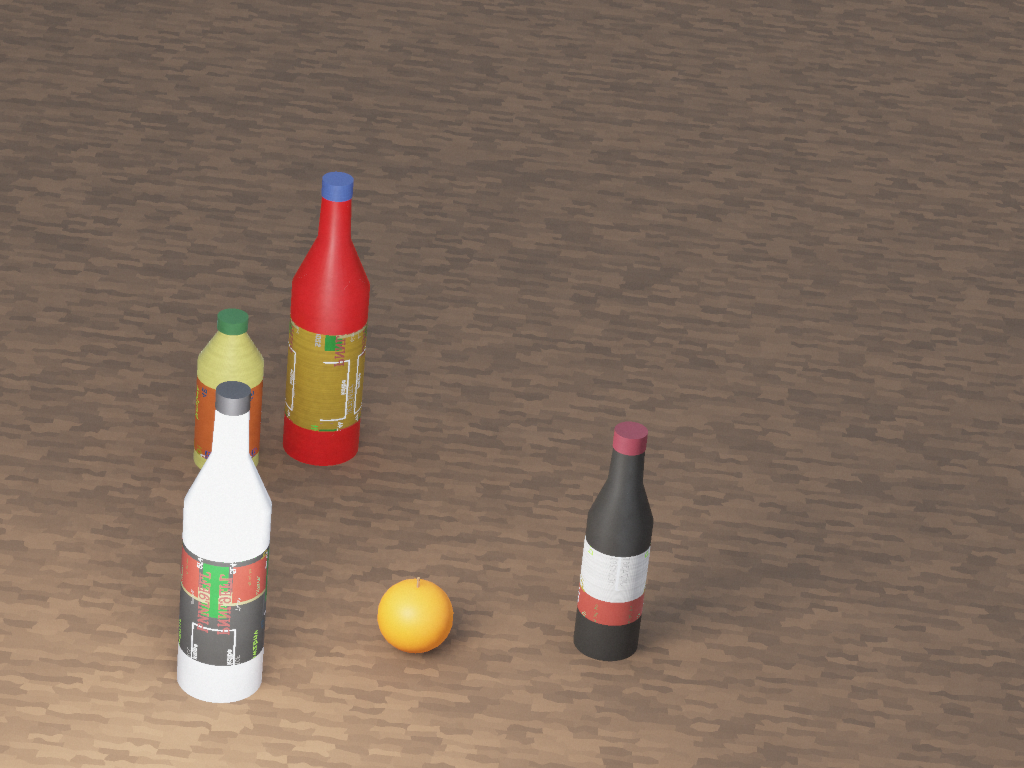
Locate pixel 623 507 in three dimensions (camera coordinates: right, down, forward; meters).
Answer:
(0.100, 0.111, 2.932)

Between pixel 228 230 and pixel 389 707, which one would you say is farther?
pixel 228 230

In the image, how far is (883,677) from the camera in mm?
3023

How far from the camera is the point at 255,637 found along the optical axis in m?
2.885

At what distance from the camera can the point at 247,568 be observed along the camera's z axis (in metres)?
2.836

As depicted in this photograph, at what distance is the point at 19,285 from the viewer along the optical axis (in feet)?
11.523

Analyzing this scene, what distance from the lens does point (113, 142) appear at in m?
3.820

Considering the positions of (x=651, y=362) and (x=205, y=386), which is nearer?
(x=205, y=386)

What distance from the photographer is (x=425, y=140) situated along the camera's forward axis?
389.4cm

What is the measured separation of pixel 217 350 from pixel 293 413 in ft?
0.380

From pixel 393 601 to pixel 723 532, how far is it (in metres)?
0.404

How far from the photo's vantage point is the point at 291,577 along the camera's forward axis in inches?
121.27

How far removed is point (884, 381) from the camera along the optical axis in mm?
3494

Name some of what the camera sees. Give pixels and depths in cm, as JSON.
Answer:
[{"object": "bottle", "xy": [327, 338], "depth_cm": 317.9}]

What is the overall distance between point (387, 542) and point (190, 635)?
32.1 centimetres

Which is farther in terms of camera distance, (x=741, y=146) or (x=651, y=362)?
(x=741, y=146)

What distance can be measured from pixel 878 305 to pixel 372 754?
3.377 ft

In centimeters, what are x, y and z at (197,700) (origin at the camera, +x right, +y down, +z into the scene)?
(-27.9, 28.0, 290.2)
